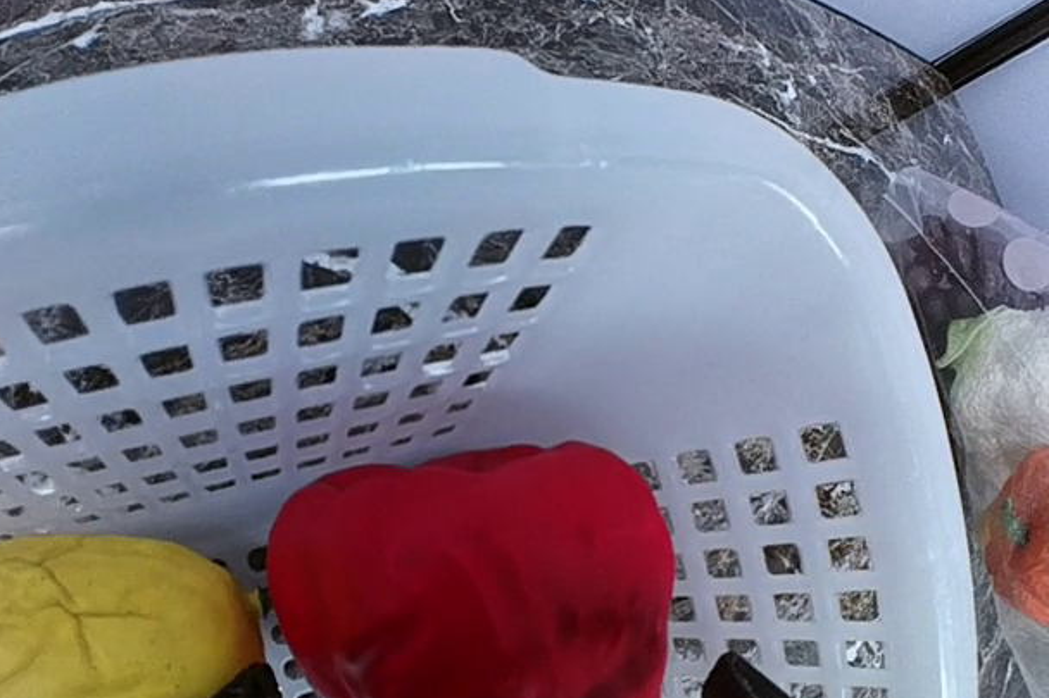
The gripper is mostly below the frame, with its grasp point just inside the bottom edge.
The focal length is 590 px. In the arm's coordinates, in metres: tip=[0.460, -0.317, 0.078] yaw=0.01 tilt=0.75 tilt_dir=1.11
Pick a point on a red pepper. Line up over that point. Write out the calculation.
Red pepper: at (471, 602)
Spot straight below the gripper: (496, 695)
Offset right in the picture: about -0.011 m
Offset up in the picture: about 0.020 m
Picture right, in the arm's axes = (cos(yaw), sin(yaw)) = (cos(0.01), sin(0.01)) = (1.000, 0.010)
Picture up, in the arm's axes = (-sin(yaw), cos(yaw)) = (-0.010, 1.000)
Move = offset right * picture right + offset up * picture up = -0.011 * (1.000, 0.010) + 0.020 * (-0.010, 1.000) = (-0.011, 0.020) m
New position = tip + move = (0.460, -0.317) + (-0.011, 0.020) = (0.449, -0.297) m
Distance to move = sqrt((-0.011)^2 + 0.020^2) = 0.023 m
Lined up before moving (within 0.02 m)? 0.023 >= 0.02, so no
